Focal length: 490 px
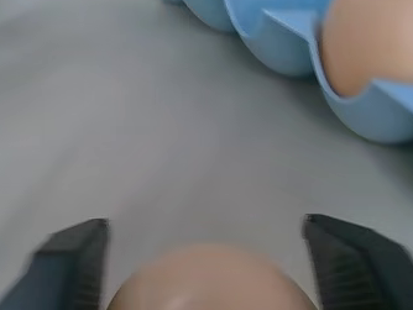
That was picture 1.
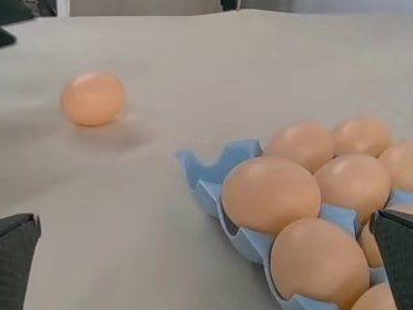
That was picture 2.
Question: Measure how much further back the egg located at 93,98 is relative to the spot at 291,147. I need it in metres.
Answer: 0.076

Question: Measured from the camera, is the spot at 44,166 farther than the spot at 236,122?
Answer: No

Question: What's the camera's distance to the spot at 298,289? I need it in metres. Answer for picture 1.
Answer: 0.084

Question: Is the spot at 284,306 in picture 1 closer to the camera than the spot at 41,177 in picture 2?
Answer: Yes

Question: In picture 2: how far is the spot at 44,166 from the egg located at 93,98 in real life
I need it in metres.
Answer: 0.074

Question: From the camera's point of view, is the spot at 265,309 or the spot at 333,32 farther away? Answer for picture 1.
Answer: spot at 333,32

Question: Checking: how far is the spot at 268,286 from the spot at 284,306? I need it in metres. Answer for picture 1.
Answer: 0.004

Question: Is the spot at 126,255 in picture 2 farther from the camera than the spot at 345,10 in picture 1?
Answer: Yes

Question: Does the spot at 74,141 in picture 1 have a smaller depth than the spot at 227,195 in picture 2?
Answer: Yes

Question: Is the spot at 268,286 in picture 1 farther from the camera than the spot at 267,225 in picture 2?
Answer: No

